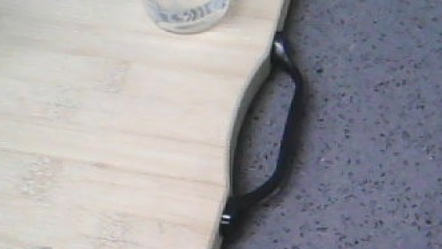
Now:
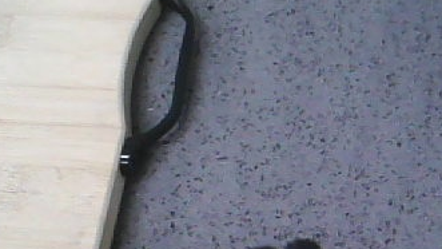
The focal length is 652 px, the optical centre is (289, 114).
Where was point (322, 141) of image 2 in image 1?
[428, 222]
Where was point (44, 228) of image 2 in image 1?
out of view
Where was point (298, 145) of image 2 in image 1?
[402, 224]
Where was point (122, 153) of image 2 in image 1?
[223, 212]
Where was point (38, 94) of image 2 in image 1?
[146, 143]
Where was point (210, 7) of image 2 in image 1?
[319, 70]
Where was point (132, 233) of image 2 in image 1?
out of view
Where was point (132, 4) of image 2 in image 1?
[245, 62]
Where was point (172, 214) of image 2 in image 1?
out of view
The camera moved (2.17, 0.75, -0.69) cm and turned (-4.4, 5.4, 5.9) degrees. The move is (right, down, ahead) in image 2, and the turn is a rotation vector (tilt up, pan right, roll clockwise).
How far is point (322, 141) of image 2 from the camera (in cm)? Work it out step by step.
Same point in image 1: (428, 222)
Lens distortion: small
Without the rotation = (428, 222) rotated by (4.4, -5.4, -5.9) degrees = (371, 159)
Disparity in x = 371 - 322 = 49 px
Pixels from centre = 371 - 289 = 82 px
Depth = (focal length · move right - pixels from centre · move ahead) / disparity = (652 · 2.17 - 82 · (-0.69)) / 49 = (1414.84 - (-56.58)) / 49 = 1471.42 / 49 = 30.0 cm
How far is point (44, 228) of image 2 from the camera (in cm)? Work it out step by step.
Same point in image 1: out of view, so can't triangulate
Depth by eye ≈ 26.2 cm
